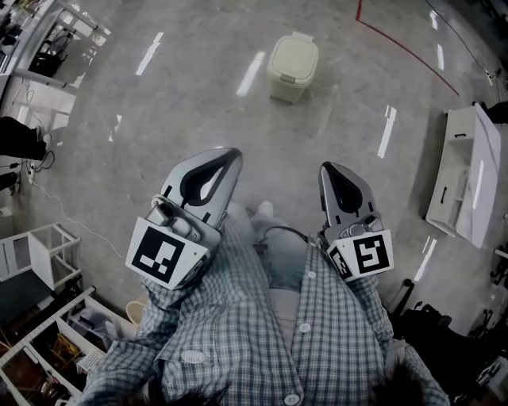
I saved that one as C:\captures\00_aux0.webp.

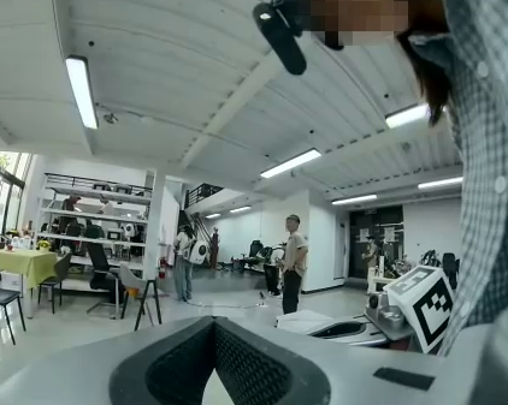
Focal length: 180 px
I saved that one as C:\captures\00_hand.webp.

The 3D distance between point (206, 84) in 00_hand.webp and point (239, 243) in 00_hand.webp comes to 17.1 ft.
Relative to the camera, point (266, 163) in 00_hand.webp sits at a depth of 12.6 ft.
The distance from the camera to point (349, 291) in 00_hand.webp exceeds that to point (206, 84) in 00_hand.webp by 10.1 ft.
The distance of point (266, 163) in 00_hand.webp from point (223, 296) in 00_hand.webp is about 9.7 ft.
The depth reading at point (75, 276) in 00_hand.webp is 7.0 ft.
